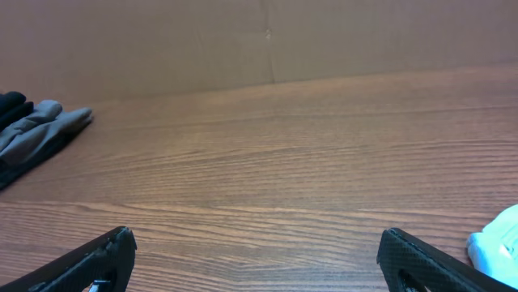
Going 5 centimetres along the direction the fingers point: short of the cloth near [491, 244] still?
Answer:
yep
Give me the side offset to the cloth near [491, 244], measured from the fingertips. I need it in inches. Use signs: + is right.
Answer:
7.6
